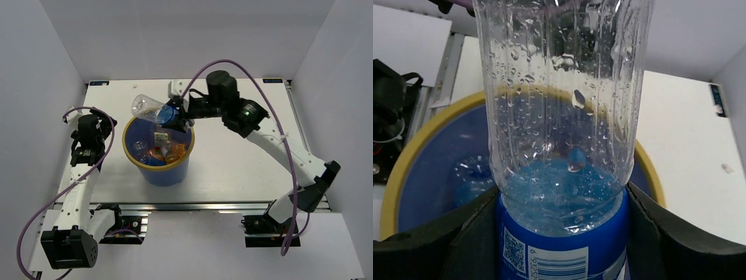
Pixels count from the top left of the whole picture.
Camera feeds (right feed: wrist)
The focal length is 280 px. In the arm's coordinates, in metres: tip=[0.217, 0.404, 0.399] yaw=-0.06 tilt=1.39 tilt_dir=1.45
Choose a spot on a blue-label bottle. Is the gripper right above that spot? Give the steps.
Blue-label bottle: pixel (561, 266)
Going straight down, the gripper lands at: (567, 186)
Error right in the image: about -0.009 m
Error up in the image: about -0.044 m
Image right, in the arm's axes = (cos(yaw), sin(yaw)) = (cos(-0.06), sin(-0.06)) = (0.998, -0.060)
Image up, in the arm's axes = (-sin(yaw), cos(yaw)) = (0.060, 0.998)
Move = error right * image right + error up * image up = -0.009 * (0.998, -0.060) + (-0.044) * (0.060, 0.998) = (-0.012, -0.043) m
Goal = tip + move = (0.217, 0.404) + (-0.012, -0.043) = (0.205, 0.361) m
Distance to move = sqrt((-0.012)^2 + (-0.043)^2) = 0.045 m
Lined up (within 0.02 m)? 0.045 >= 0.02, so no
